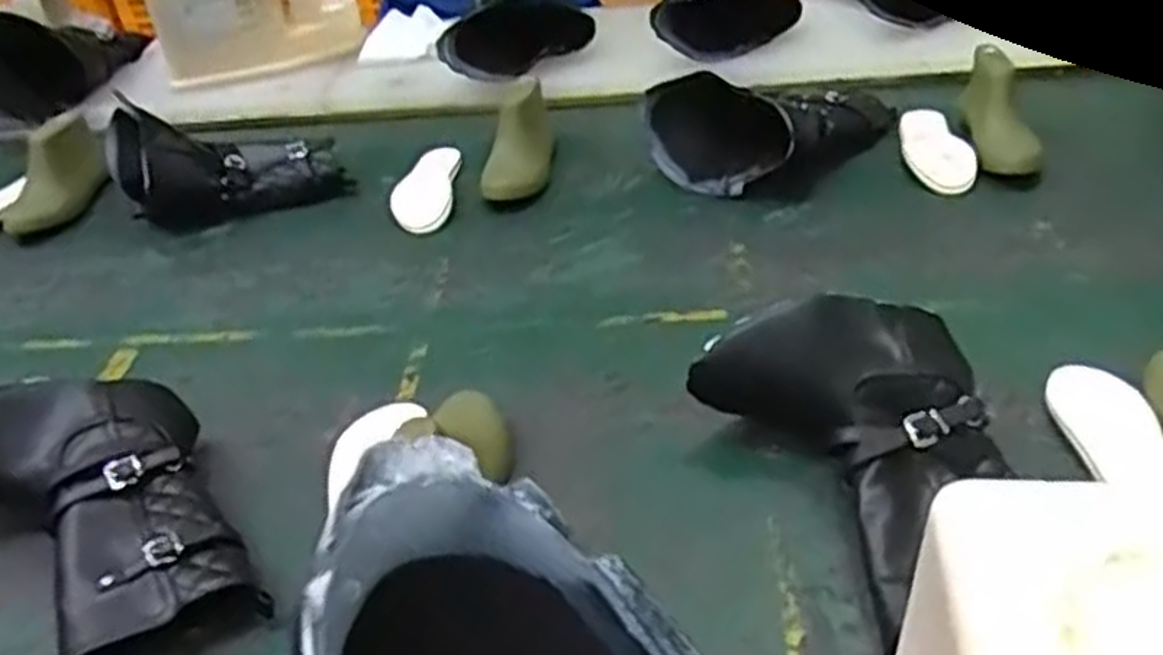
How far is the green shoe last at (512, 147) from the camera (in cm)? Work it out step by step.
Edge pixels: (538, 79), (504, 202)
Physical span ≈ 13.6 cm
Span in the image = √((538 − 504)² + (202 − 79)²) = 128 px
Focal length ≈ 970 px
Depth = focal length × physical span ÷ span in the image = 970 × 13.6 ÷ 128 = 103.1 cm
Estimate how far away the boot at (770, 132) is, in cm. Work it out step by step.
Edge pixels: (644, 98), (886, 133)
Physical span ≈ 24.8 cm
Span in the image = √((886 − 644)² + (133 − 98)²) = 245 px
Depth = focal length × physical span ÷ span in the image = 970 × 24.8 ÷ 245 = 98.2 cm
